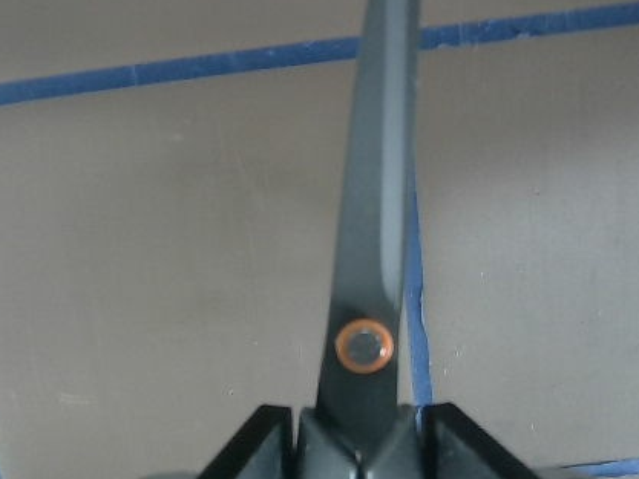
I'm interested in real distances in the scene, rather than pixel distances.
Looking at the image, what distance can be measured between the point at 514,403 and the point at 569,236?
93 millimetres

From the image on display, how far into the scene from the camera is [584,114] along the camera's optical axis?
340 mm

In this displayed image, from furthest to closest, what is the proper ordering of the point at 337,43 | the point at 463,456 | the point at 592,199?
the point at 592,199
the point at 337,43
the point at 463,456

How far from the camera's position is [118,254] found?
1.144 feet

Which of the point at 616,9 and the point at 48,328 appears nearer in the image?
the point at 616,9

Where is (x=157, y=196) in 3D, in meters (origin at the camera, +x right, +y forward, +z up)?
(-0.078, 0.342, 0.020)

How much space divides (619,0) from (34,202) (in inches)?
11.28

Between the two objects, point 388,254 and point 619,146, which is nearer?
point 388,254

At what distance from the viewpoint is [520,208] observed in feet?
1.150

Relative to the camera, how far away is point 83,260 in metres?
0.349

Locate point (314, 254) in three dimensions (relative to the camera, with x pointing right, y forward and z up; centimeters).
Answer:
(-0.2, 35.2, -0.8)

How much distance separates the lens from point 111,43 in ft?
1.061

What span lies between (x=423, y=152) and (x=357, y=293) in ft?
0.710

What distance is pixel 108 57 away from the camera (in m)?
0.325

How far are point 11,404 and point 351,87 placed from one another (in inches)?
9.32

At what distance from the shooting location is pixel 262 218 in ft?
1.137

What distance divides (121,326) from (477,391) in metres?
0.186

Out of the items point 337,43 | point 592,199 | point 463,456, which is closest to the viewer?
point 463,456

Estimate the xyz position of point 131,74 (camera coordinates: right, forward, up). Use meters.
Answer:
(-0.086, 0.327, 0.075)

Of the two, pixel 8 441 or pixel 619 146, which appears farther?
pixel 8 441

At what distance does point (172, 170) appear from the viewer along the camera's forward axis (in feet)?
1.113

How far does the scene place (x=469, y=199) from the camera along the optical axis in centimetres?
34.8

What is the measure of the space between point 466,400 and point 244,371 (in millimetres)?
117
